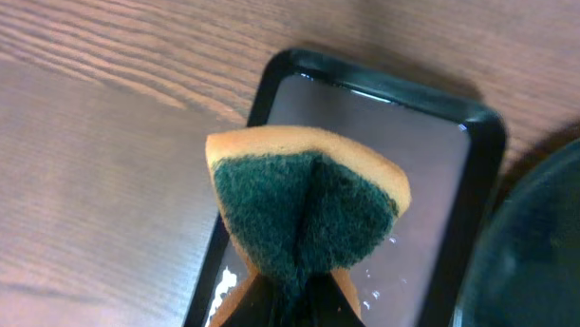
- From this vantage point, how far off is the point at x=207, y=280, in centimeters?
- 24.5 cm.
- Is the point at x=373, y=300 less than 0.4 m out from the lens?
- Yes.
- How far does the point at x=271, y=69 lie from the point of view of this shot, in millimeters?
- 239 mm.
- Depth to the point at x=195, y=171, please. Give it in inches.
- 10.5 in.
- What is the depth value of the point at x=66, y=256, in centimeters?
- 26.9 cm.
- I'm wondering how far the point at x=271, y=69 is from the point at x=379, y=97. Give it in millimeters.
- 95 mm.
